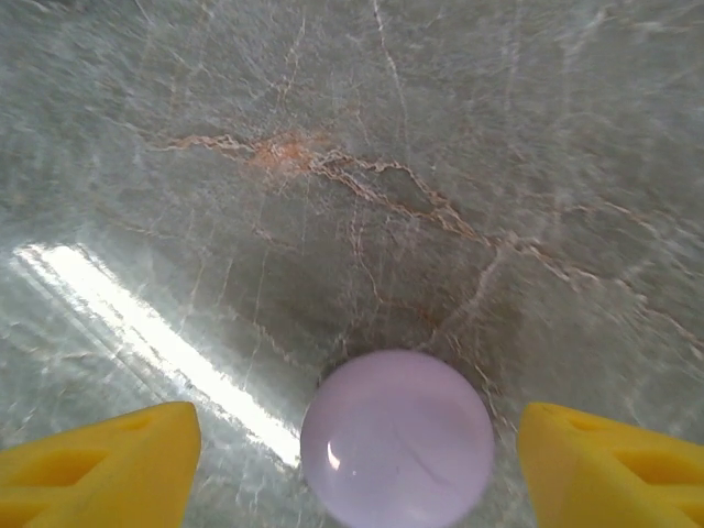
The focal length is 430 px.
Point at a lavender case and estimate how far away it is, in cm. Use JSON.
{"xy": [397, 440], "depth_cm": 10.2}
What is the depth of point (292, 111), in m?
0.11
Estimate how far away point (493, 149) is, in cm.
10.9
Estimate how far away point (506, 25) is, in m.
0.10
